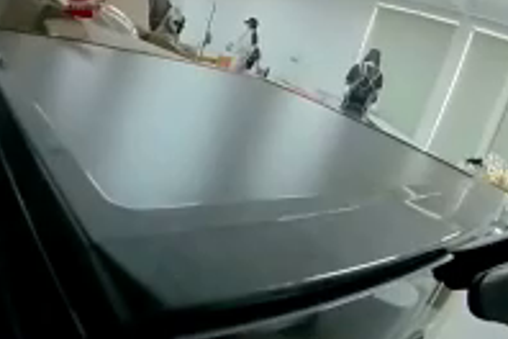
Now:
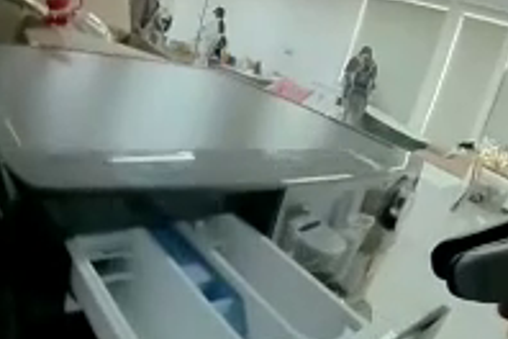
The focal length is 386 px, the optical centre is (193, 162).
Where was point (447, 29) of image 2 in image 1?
[457, 43]
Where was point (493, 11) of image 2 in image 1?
[505, 27]
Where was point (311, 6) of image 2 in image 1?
[322, 15]
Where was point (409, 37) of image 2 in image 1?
[417, 49]
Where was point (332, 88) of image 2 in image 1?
[337, 97]
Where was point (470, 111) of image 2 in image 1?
[478, 127]
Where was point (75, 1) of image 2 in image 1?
out of view
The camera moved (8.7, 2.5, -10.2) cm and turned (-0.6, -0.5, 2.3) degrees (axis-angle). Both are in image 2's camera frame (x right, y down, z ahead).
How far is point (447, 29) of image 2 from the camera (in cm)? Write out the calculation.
Match in image 1: (457, 43)
Lens distortion: too large to triangulate
Depth by eye ≈ 494.0 cm
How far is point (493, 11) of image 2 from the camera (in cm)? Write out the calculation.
Match in image 1: (505, 27)
Lens distortion: too large to triangulate
Depth by eye ≈ 462.8 cm
